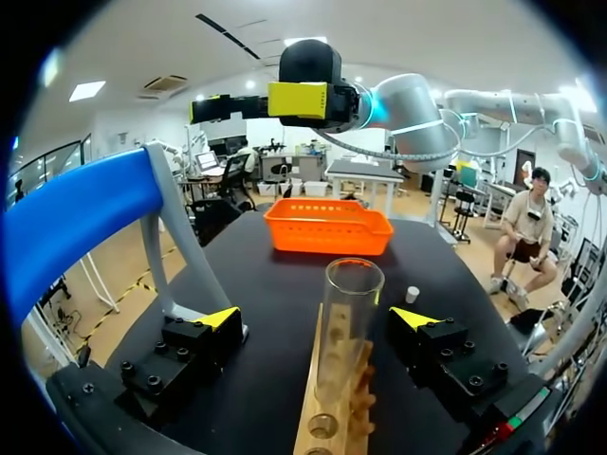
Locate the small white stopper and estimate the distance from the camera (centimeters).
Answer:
(413, 295), 30.6 centimeters

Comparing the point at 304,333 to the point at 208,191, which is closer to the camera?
the point at 304,333

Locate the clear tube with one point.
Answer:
(346, 323)

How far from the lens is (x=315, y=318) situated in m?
0.297

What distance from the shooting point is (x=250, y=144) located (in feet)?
16.188

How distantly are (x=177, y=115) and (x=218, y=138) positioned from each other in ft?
5.060

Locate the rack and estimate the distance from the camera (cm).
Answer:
(332, 409), 10.9 cm

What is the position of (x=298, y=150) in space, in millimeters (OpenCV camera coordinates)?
(-294, -1757, 3799)

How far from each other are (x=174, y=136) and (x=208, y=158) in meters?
3.771

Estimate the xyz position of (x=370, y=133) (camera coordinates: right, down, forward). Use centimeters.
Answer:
(147.6, -267.3, 453.5)

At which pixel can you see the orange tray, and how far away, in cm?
(327,227), 42.9 cm

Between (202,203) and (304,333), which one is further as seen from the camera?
(202,203)

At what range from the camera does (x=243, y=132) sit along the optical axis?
16.112ft

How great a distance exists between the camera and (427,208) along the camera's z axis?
3.295m

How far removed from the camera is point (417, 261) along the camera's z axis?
441mm

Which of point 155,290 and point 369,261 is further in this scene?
point 155,290

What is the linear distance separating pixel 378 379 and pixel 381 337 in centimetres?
7.1

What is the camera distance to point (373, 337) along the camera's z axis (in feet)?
0.855

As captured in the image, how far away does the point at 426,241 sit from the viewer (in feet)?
1.755

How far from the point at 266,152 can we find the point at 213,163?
2.479 m

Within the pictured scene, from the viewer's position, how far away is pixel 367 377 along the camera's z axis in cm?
15.3
